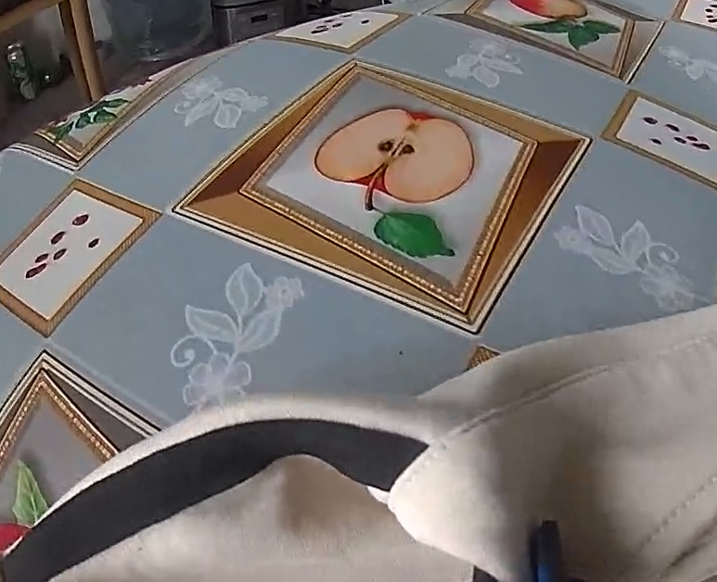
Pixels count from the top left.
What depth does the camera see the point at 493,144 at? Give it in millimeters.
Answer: 244 millimeters.
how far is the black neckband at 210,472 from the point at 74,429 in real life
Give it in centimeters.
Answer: 7 centimeters
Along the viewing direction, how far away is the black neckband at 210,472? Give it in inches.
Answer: About 5 inches from the camera.
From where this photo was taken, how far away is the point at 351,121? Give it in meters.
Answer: I'd estimate 0.26 meters.
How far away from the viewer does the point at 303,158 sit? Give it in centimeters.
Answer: Somewhere near 24 centimeters.
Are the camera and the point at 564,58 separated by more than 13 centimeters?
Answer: yep
